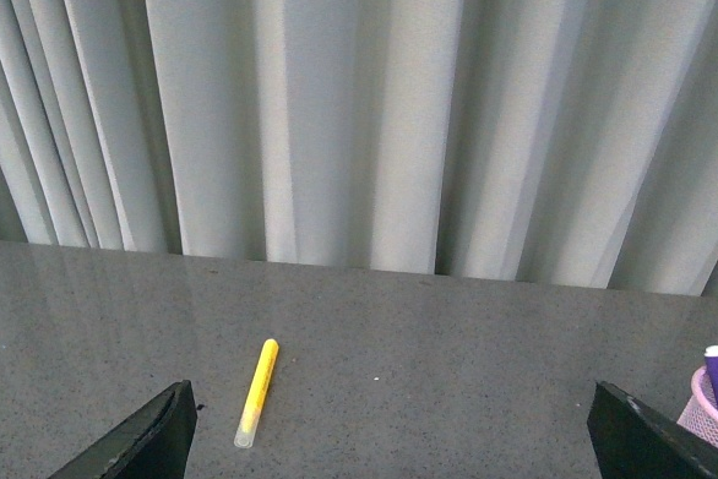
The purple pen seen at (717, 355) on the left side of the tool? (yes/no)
No
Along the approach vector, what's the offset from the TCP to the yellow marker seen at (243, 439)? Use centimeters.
21.3 cm
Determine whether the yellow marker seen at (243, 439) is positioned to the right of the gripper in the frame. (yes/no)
No
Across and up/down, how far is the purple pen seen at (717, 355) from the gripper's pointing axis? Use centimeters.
Right by 25.9 cm, down by 13.9 cm
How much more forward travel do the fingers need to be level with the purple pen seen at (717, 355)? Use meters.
0.201 m
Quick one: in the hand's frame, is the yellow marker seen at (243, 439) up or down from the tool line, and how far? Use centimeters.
Down by 23.1 cm
